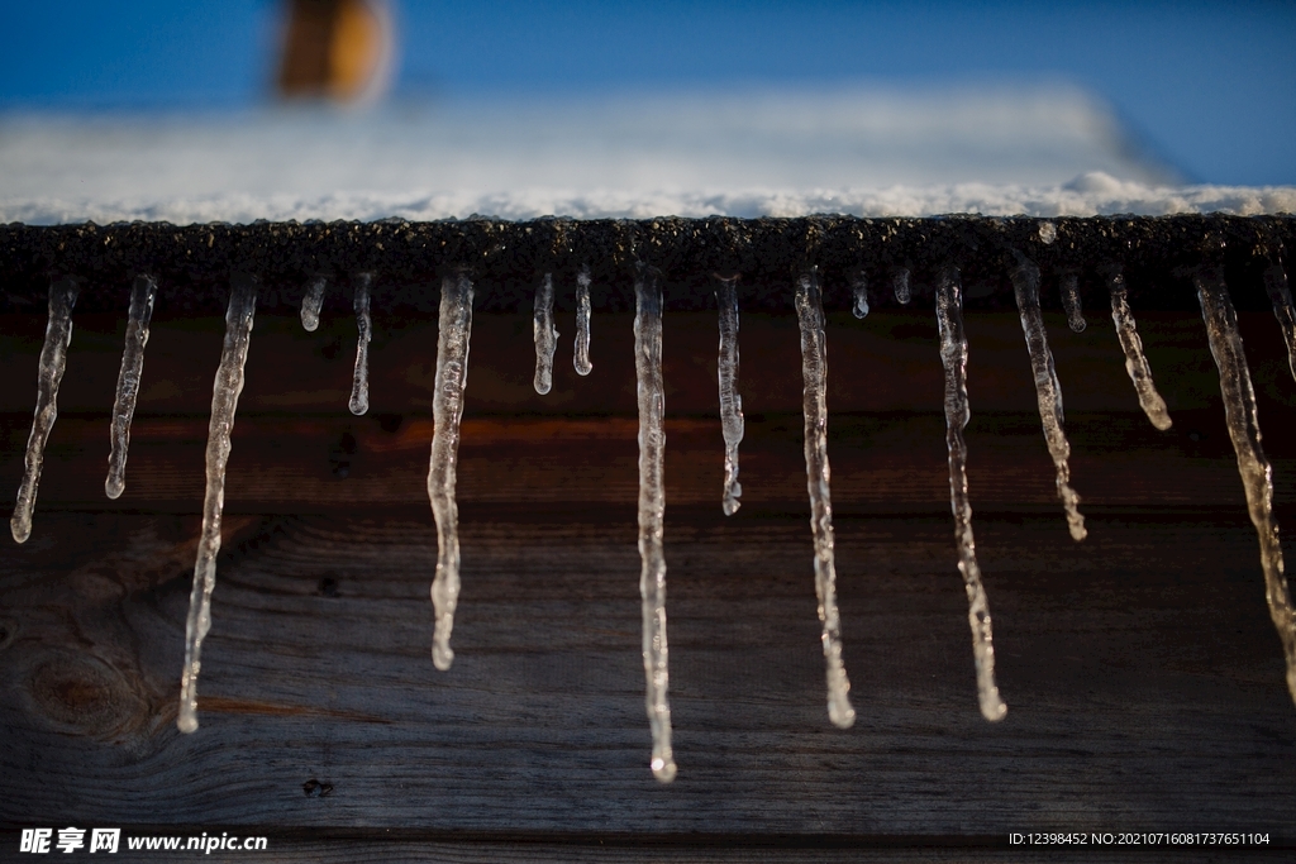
Operator: i need the depth for the wood knot
Robot: 295 millimeters.
Operator: i need the depth for the icicle at (651, 509)
Robot: 257 millimeters.
Operator: i need the depth for the spot at pixel (1114, 497)
Robot: 301 millimeters.
Operator: i need the depth for the spot at pixel (167, 645)
Robot: 298 millimeters.
